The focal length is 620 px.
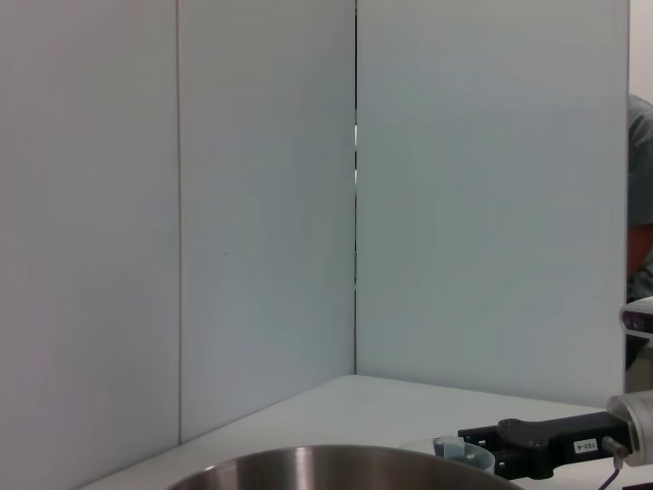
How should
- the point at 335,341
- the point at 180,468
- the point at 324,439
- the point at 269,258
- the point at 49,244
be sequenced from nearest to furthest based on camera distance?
1. the point at 49,244
2. the point at 180,468
3. the point at 324,439
4. the point at 269,258
5. the point at 335,341

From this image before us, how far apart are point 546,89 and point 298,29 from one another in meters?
0.355

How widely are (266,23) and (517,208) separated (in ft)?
1.416

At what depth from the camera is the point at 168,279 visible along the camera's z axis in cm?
66.8

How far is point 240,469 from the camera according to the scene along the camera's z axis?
39.1 cm

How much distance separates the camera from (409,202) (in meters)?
0.982

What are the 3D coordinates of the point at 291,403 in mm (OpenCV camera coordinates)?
(-39, 212, 847)

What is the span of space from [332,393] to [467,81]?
50.2 centimetres

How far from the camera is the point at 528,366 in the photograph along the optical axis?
0.894 metres

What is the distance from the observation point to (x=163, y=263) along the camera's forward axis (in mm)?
660

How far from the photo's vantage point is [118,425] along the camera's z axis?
2.005 ft

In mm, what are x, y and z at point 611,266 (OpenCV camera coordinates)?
(388, 26, 834)

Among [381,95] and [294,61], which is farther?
[381,95]

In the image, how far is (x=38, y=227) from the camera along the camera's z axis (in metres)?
0.532

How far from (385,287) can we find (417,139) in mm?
242

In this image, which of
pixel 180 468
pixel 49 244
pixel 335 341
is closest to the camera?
pixel 49 244

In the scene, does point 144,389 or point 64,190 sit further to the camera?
point 144,389

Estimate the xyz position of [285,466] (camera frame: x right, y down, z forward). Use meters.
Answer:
(-0.022, 0.142, 0.405)

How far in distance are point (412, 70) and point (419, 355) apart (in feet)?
1.466

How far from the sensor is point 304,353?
906 mm

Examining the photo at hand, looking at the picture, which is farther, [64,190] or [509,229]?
[509,229]

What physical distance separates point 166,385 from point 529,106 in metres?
0.613

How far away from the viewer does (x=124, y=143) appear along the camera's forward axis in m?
0.613
